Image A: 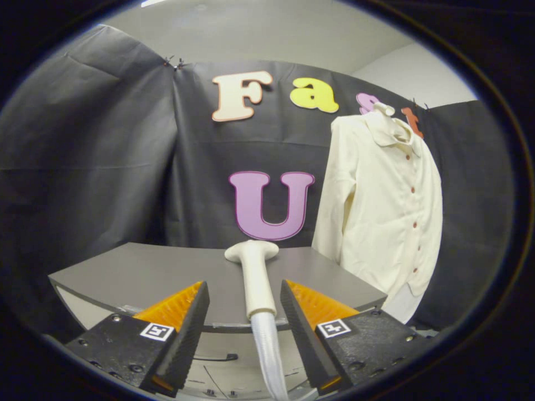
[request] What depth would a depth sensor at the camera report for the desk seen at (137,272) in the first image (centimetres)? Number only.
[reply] 22.3
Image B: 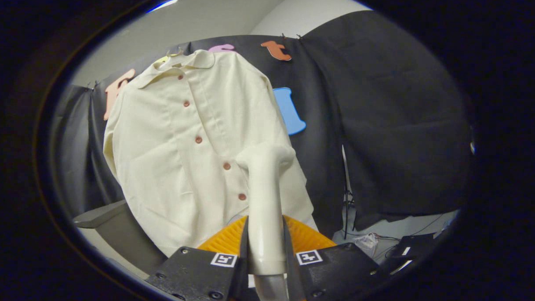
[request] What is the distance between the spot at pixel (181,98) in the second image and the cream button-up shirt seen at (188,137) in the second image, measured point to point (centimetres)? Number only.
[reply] 11.7
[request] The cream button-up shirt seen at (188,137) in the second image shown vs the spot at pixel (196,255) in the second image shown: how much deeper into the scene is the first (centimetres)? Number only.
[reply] 20.9
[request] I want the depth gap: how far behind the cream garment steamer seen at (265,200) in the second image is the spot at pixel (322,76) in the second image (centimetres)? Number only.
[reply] 72.3
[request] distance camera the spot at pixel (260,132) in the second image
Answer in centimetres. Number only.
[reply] 32.9
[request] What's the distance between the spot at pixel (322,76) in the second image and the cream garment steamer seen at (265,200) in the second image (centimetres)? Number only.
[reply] 106.3
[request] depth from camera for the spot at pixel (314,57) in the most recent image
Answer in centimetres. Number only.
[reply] 85.7
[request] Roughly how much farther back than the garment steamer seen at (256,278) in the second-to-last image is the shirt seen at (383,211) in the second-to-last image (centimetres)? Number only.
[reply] 14.1
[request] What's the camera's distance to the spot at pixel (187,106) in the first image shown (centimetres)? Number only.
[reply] 62.8
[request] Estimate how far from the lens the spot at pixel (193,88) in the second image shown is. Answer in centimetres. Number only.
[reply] 28.8
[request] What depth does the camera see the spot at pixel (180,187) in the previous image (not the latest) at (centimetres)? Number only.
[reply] 60.7
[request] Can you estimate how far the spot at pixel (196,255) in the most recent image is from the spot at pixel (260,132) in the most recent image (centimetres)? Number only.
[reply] 30.0
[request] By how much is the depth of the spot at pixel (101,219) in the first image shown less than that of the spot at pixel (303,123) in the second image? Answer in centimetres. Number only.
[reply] 44.1
